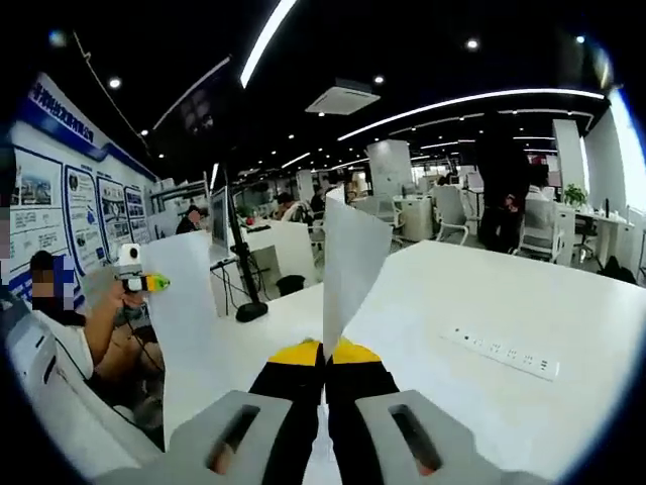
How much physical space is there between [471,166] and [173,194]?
5.604 meters

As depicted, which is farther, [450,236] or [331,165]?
[331,165]

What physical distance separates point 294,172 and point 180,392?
5.433 metres

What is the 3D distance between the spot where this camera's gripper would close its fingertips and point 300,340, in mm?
361

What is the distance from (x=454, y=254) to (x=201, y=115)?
1148mm

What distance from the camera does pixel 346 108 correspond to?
3.079 meters

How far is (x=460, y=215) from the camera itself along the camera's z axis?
180.2 centimetres

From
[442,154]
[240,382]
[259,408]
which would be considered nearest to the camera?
[259,408]

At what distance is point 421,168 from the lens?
510.7 centimetres

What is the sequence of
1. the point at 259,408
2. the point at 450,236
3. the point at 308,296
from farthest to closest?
1. the point at 450,236
2. the point at 308,296
3. the point at 259,408

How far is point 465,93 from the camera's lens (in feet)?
7.889

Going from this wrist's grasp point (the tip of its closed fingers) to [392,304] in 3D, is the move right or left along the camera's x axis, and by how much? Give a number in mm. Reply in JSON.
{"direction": "right", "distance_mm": 171}

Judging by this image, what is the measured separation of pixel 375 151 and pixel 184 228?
4939 millimetres

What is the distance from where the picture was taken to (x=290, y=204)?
363.3 cm

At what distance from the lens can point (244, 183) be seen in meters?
4.974

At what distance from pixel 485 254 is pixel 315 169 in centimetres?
509.5

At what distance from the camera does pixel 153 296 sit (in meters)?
0.305

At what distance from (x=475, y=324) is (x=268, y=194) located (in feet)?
16.618

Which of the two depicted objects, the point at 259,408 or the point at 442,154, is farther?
the point at 442,154

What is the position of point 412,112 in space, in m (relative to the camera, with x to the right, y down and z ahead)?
(1.817, -2.703, 3.454)

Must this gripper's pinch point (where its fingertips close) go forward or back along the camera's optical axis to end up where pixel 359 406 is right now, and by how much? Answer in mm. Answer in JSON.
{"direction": "back", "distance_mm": 78}

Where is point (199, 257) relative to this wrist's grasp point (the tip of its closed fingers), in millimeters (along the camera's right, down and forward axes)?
(-203, -36, 162)

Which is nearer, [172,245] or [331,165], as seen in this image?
[172,245]

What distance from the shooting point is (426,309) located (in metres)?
0.471

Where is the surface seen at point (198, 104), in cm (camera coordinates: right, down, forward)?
(-46.5, -52.3, 56.0)

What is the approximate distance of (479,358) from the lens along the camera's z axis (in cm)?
27.1

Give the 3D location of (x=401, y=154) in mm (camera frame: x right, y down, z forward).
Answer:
(2125, -2481, 5156)
